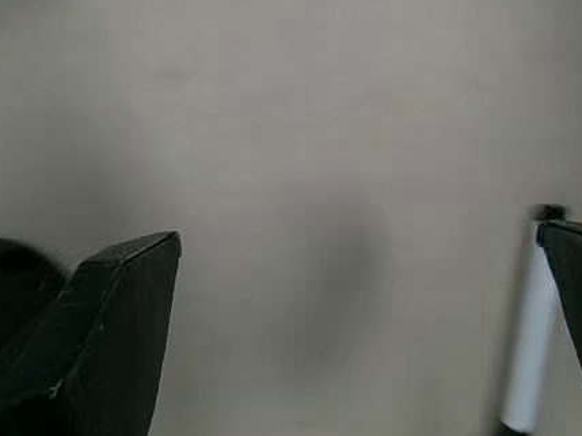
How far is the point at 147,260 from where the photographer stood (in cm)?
8.7

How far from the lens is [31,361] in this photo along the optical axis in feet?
0.206

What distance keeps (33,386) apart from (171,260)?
1.70 inches

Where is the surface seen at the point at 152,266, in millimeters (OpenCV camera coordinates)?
(-23, 8, 90)

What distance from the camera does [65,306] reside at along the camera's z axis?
70 mm

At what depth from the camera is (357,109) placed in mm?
162

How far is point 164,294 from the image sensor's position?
0.097 m

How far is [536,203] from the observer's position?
0.529 feet

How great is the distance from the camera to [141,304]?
8.3cm

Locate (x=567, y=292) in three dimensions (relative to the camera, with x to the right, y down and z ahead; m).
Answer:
(0.049, 0.013, 0.095)

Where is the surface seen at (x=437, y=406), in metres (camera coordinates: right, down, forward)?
(0.049, 0.063, 0.181)

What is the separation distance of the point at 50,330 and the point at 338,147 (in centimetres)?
11.4

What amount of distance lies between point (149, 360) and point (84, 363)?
0.023 m

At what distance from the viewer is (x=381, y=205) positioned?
0.168 m

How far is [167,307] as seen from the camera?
99 mm
